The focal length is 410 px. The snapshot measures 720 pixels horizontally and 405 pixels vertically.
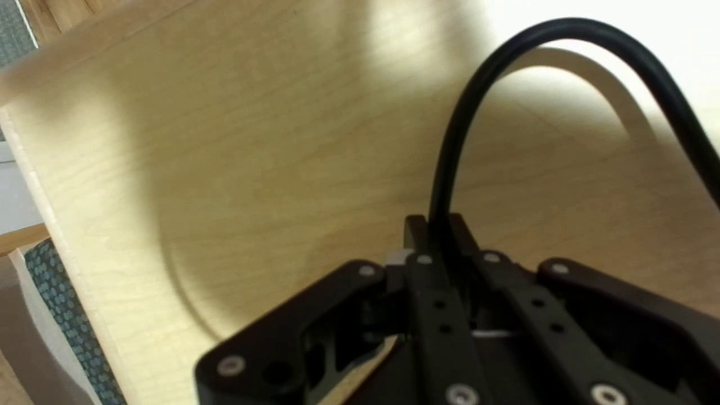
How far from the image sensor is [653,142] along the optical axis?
0.538ft

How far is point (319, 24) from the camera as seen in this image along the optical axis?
7.66 inches

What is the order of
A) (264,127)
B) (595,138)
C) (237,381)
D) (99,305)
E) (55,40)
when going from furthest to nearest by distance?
(99,305)
(55,40)
(264,127)
(595,138)
(237,381)

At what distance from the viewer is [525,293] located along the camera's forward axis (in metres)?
0.103

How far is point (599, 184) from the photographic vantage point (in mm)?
172

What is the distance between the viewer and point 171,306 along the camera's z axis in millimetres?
247

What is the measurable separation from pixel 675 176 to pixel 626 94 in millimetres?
38

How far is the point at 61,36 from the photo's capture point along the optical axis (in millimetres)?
235

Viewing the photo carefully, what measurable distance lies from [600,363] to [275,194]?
0.168 m

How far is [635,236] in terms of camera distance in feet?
0.564

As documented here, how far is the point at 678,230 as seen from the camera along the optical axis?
0.549ft

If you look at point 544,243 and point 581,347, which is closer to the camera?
point 581,347

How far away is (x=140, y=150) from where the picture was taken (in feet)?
0.757

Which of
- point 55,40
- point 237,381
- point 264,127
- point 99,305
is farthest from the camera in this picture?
point 99,305

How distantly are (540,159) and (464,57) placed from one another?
5.5 cm

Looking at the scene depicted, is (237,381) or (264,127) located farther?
(264,127)

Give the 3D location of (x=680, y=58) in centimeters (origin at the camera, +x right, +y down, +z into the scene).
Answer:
(12.2, -5.6, 15.9)

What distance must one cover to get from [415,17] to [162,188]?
0.162 meters

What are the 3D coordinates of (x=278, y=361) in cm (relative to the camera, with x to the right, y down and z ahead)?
(-1.8, 3.3, 8.6)

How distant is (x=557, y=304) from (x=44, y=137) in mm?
286

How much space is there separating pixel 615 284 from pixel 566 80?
9.1 cm

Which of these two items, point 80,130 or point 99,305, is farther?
point 99,305

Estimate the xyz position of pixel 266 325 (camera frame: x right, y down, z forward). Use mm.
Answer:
(-22, 29, 96)
